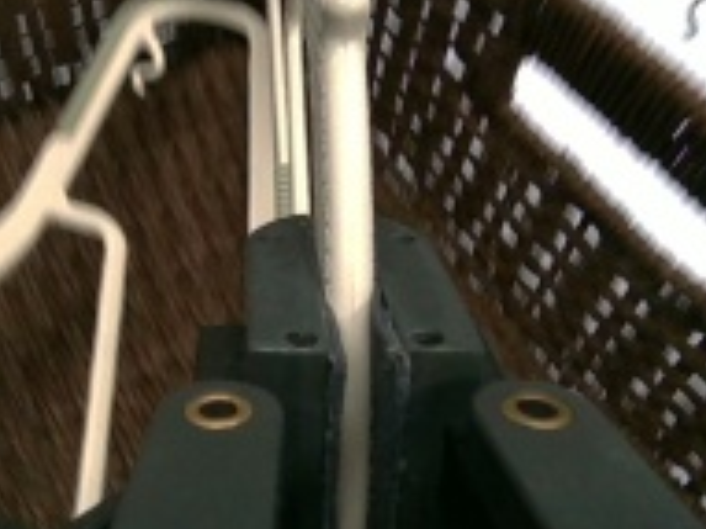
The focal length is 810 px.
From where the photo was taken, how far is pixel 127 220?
0.960 ft

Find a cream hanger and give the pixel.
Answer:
(334,127)

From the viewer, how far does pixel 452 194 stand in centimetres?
29.4

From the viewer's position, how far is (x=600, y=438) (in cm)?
7.2

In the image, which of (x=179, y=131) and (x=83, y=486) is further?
(x=179, y=131)

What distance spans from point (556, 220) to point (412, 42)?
7.7 centimetres

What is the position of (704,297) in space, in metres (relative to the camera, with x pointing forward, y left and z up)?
(0.221, -0.090, -0.008)

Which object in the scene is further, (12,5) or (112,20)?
(112,20)

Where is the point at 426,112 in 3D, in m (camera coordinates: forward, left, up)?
(0.287, -0.025, 0.054)

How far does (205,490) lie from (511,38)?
200mm

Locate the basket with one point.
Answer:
(648, 190)

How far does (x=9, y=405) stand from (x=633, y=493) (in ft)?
0.760

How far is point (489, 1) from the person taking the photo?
236 mm

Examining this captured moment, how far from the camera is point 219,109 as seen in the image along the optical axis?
1.066ft

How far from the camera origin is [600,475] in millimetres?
67

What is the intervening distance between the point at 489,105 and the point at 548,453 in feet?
0.660

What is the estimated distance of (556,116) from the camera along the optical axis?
35.1 centimetres

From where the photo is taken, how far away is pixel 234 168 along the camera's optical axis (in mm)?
311
